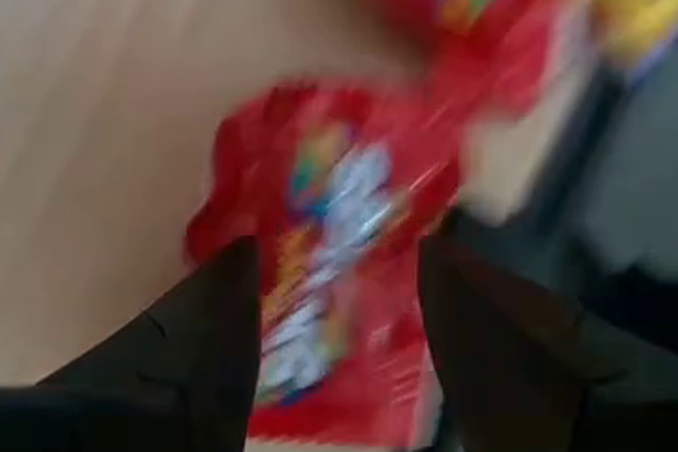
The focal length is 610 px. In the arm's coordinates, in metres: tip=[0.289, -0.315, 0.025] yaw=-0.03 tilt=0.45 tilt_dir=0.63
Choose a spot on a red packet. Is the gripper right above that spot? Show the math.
Red packet: at (322, 238)
Spot straight below the gripper: (313, 252)
Offset right in the image ~ 0.002 m
Offset up in the image ~ 0.002 m
Image right, in the arm's axes = (cos(yaw), sin(yaw)) = (cos(-0.03), sin(-0.03)) = (1.000, -0.030)
Image up, in the arm's axes = (-sin(yaw), cos(yaw)) = (0.030, 1.000)
Move = offset right * image right + offset up * image up = 0.002 * (1.000, -0.030) + 0.002 * (0.030, 1.000) = (0.002, 0.002) m
Goal = tip + move = (0.289, -0.315) + (0.002, 0.002) = (0.291, -0.313) m
Distance to move = sqrt(0.002**2 + 0.002**2) = 0.003 m
Lined up (within 0.02 m)? 0.003 < 0.02, so yes
